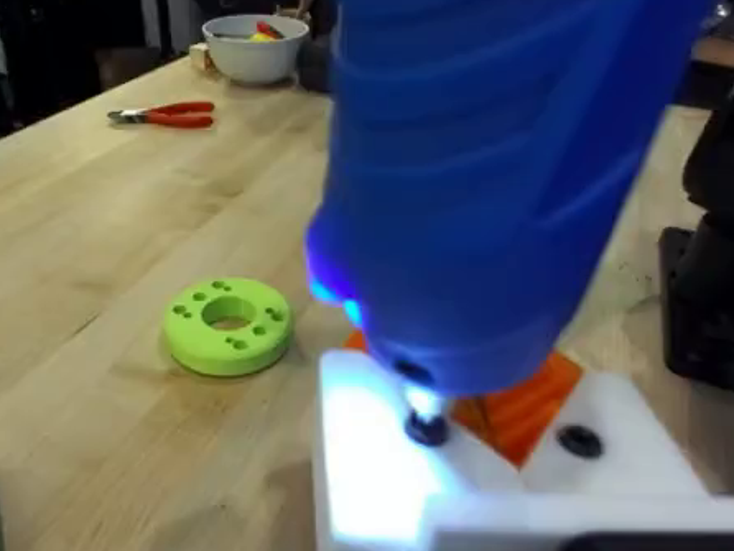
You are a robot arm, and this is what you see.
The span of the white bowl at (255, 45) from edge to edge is 0.12 m.
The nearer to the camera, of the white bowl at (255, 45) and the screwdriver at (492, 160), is the screwdriver.
